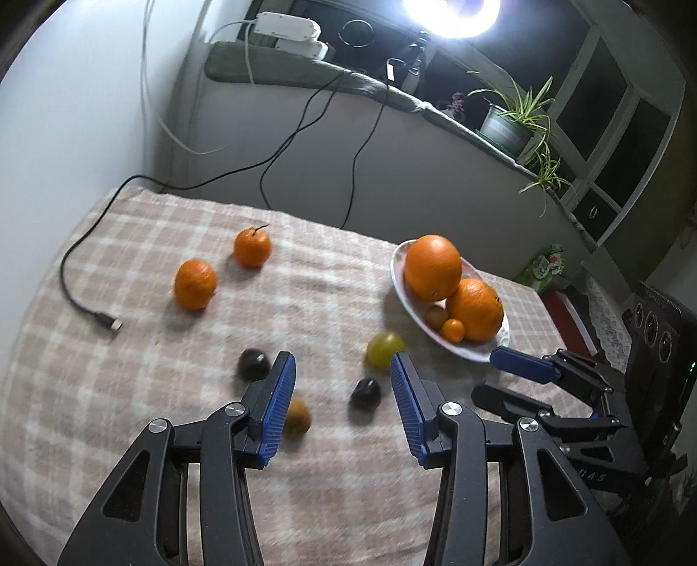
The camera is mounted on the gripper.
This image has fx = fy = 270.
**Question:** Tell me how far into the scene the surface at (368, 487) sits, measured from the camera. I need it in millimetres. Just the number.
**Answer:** 151

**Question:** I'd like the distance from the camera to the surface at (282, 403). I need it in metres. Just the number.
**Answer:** 0.092

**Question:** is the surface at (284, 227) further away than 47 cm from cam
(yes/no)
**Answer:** no

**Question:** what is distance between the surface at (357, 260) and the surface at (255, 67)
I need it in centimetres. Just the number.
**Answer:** 40.8

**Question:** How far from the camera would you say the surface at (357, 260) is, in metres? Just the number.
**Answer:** 0.319

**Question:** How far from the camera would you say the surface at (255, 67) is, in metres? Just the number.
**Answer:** 0.341

